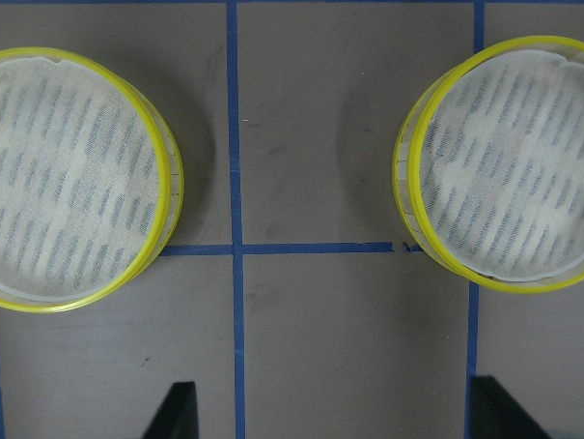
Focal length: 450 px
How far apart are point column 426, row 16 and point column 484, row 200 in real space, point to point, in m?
0.182 m.
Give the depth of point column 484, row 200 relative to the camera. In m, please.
0.414 m.
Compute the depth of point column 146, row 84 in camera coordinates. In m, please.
0.423 m.
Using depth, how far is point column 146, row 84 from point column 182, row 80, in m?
0.035 m.
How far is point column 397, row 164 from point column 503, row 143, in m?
0.099 m.
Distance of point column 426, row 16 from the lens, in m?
0.421 m.
